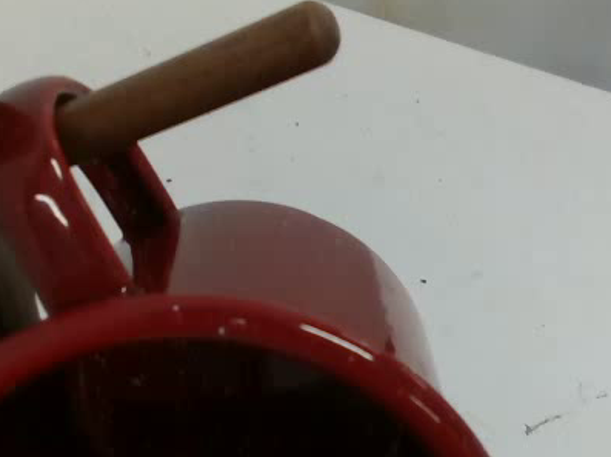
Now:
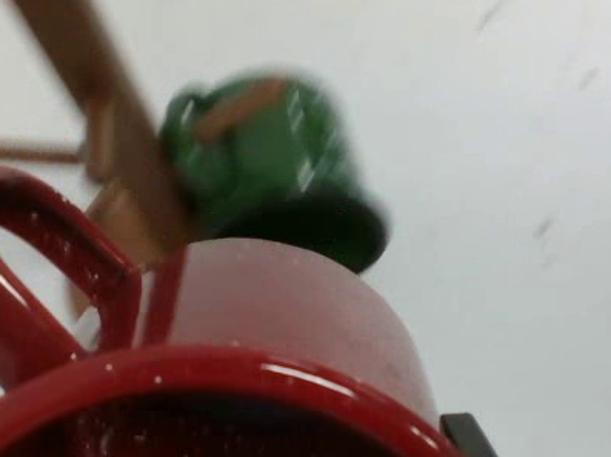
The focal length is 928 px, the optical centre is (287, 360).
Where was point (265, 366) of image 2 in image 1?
moved
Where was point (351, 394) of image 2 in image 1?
moved
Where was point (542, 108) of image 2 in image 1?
out of view
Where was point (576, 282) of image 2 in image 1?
out of view
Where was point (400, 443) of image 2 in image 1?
moved
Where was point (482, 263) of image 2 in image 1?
out of view
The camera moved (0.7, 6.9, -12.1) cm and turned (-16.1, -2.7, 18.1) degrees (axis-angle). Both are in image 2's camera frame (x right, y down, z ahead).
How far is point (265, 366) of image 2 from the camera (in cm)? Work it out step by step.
Match in image 1: it moved, so can't triangulate
Estimated depth ≈ 12.4 cm
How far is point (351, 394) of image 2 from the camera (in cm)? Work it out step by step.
Match in image 1: it moved, so can't triangulate
Estimated depth ≈ 12.5 cm
